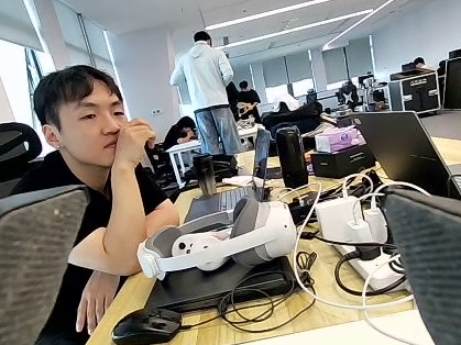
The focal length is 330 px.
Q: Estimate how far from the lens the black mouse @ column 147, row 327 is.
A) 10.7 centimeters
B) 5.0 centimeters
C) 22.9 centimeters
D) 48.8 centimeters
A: D
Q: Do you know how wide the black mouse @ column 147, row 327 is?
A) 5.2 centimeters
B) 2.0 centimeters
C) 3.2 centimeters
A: A
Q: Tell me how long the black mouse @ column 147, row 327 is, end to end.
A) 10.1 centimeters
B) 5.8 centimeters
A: A
